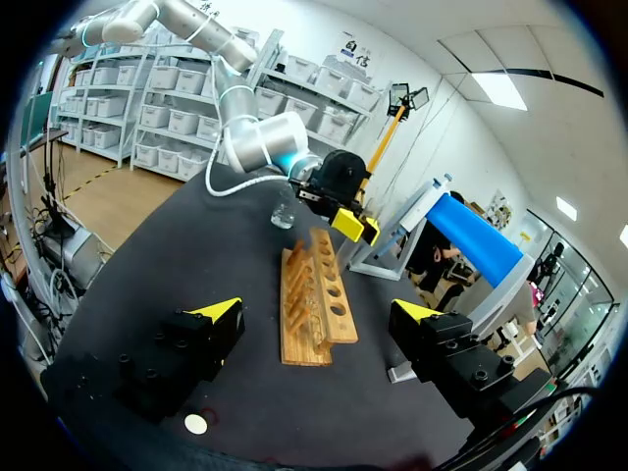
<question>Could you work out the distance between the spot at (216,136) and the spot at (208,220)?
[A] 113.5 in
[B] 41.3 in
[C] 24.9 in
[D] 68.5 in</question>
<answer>D</answer>
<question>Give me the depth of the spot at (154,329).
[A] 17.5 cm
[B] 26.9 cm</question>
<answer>A</answer>
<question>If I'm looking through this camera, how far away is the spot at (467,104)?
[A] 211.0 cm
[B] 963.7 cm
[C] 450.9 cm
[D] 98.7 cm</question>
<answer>A</answer>
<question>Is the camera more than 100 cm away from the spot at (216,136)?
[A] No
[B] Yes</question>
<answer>B</answer>
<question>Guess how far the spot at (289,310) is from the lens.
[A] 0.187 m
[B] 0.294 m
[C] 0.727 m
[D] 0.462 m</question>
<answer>B</answer>
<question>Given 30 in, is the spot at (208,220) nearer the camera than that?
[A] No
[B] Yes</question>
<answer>B</answer>
